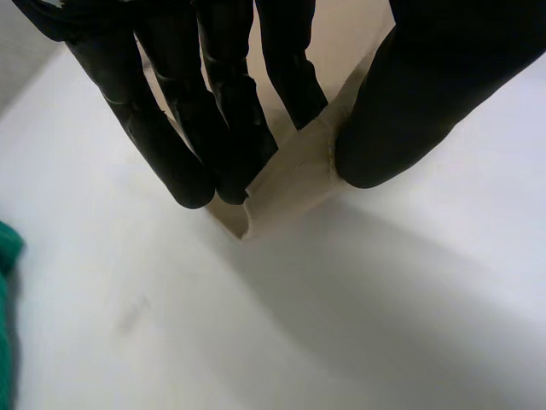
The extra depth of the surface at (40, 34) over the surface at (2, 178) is 4.6 inches.
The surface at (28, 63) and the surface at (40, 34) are 2.1 inches apart.
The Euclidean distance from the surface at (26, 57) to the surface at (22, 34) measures 1.4 inches.
